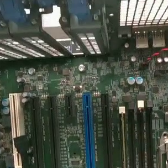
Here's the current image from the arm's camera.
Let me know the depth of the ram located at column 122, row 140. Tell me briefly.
Somewhere near 24.5 cm.
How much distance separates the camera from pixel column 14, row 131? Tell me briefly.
25.1 cm.
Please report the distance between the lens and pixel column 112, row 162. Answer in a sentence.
The depth is 24.4 cm.
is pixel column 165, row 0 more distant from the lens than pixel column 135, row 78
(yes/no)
No.
